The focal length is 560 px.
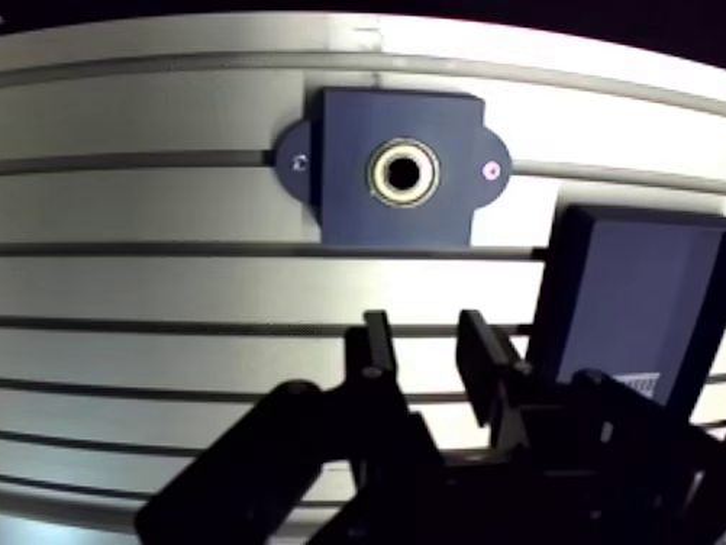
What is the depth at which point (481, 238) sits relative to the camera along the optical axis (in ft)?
0.983

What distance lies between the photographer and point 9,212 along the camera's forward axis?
10.57 inches

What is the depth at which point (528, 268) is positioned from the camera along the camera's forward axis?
31.0cm

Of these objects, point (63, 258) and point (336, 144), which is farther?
point (63, 258)

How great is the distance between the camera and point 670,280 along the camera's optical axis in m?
0.316

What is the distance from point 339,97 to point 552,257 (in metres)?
0.156

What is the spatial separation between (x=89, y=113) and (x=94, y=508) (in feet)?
0.987

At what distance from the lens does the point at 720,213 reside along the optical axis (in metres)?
0.307

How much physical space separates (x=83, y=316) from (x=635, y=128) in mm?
338

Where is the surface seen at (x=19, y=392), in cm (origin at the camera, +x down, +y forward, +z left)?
(8.2, 32.0, 23.3)

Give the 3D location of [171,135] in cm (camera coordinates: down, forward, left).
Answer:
(-6.9, 26.1, 9.5)

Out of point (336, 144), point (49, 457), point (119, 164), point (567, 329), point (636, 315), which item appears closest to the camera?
point (336, 144)

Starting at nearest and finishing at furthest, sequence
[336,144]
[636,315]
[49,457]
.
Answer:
[336,144] → [636,315] → [49,457]

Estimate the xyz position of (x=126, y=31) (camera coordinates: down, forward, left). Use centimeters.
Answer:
(-11.9, 23.6, 11.4)

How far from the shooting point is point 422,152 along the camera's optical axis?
252mm

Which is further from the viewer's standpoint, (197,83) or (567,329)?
(567,329)

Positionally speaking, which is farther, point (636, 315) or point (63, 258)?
point (636, 315)

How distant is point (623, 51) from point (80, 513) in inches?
19.29

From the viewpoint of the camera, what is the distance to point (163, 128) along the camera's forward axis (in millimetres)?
260

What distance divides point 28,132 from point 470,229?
23.8 cm

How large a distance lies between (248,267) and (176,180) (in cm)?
6.1

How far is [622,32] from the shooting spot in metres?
0.261

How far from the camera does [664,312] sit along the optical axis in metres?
0.326
